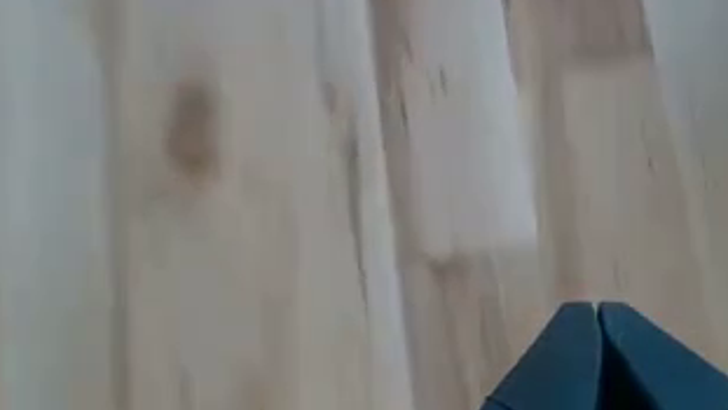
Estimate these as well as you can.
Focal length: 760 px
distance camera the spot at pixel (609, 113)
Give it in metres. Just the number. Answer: 0.220
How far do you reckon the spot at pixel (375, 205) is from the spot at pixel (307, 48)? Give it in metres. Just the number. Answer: 0.060
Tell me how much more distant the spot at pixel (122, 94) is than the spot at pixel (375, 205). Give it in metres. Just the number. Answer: 0.041
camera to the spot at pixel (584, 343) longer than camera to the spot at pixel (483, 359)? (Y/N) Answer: N
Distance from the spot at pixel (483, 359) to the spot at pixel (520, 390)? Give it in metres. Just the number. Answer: 0.145
